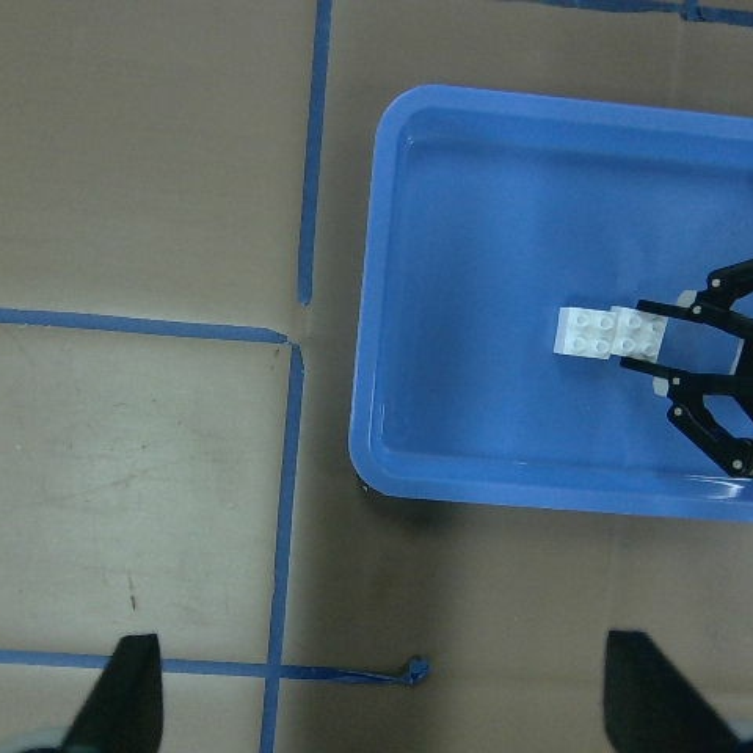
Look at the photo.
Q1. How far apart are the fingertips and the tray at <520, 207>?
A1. Measured from the fingertips, the tray at <520, 207> is 15.7 inches away.

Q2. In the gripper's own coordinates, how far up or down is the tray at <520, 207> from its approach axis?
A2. The up/down offset of the tray at <520, 207> from the tool axis, in the tool frame, is 5.4 inches up.

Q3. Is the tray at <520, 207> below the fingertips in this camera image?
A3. No.

